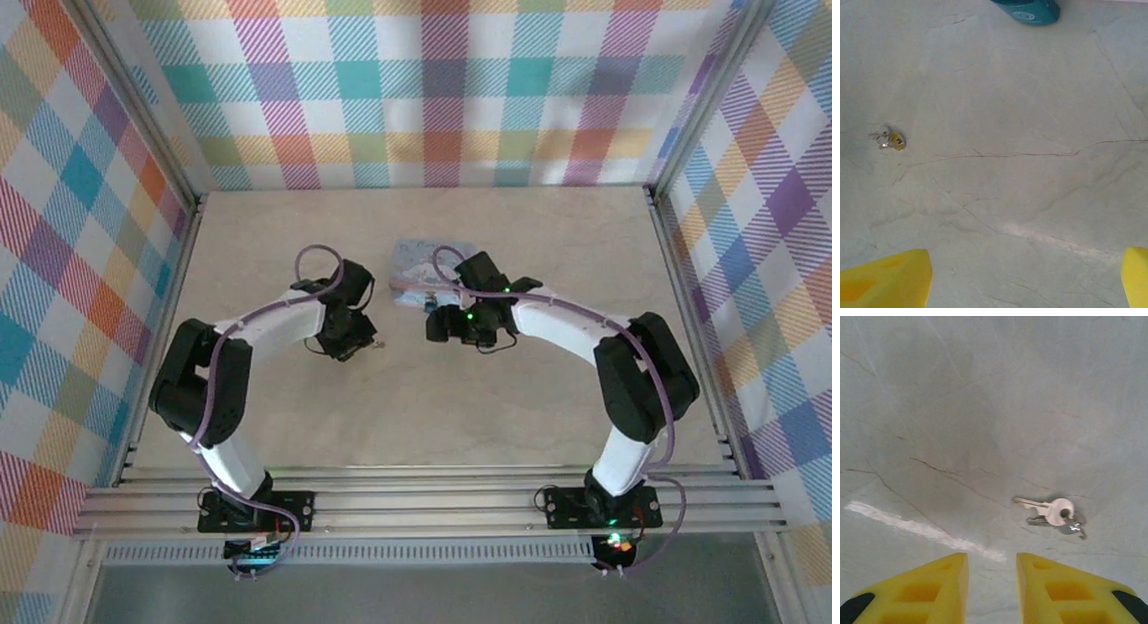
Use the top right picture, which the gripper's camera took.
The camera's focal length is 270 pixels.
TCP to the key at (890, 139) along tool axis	4.6 in
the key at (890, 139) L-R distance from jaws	3.9 in to the left
